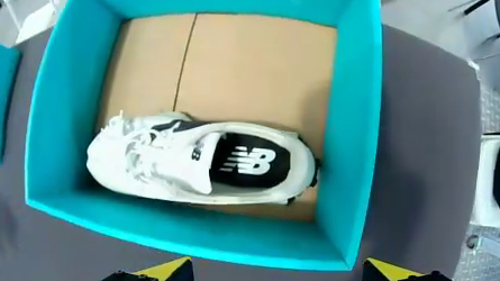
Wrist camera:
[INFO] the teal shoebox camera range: 0.213 meters
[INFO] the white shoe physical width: 0.073 meters
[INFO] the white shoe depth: 0.191 meters
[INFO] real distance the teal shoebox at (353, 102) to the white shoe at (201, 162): 0.150 meters
